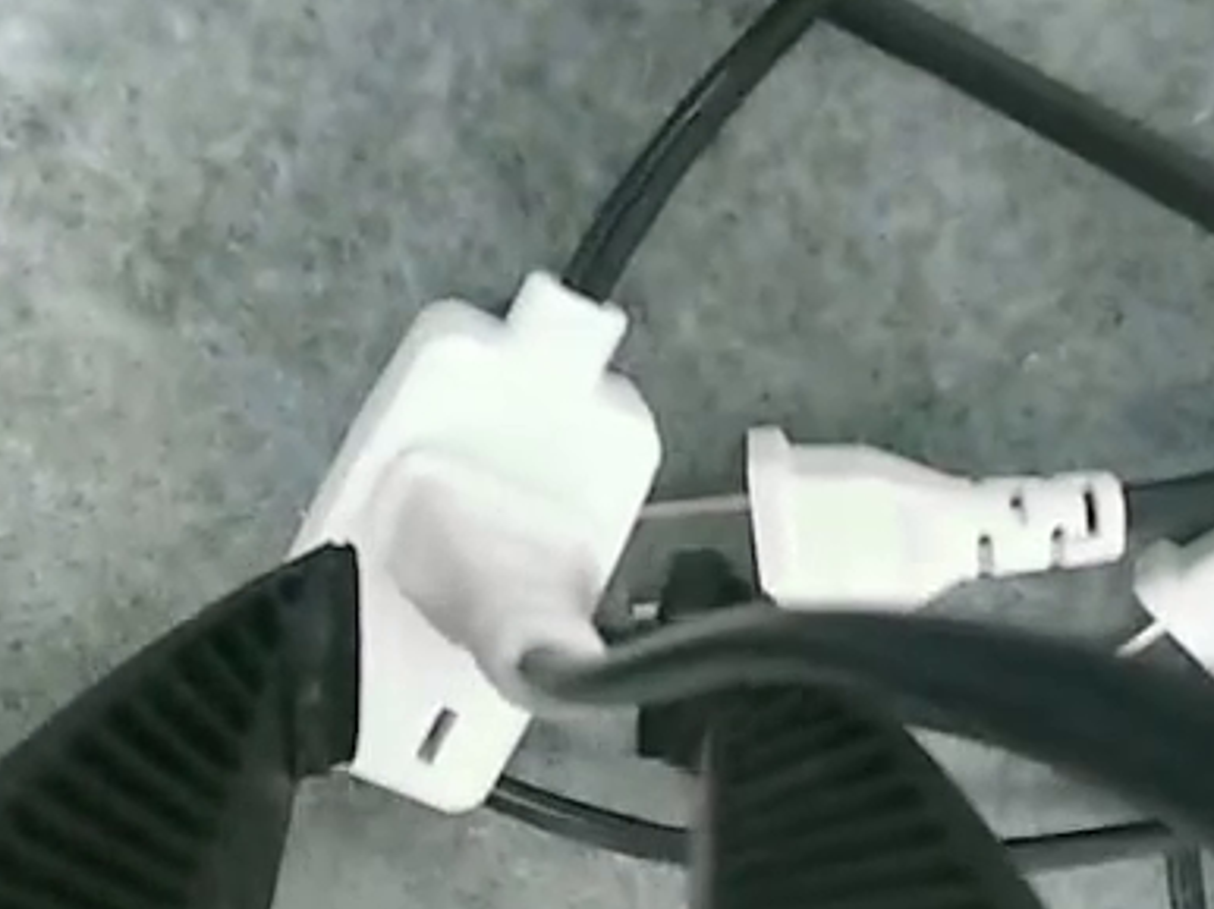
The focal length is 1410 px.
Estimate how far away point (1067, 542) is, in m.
0.153
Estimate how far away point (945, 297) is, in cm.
15.5
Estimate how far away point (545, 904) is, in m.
0.183
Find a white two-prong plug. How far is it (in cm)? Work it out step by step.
Position in the image: (907, 514)
Endpoints: (750, 514), (1127, 530)
Size in the image = √((1127 − 750)² + (530 − 514)²) = 377 px
Real size ≈ 4.1 cm
Depth = focal length × real size ÷ size in the image = 1410 × 4.1 ÷ 377 = 15.3 cm
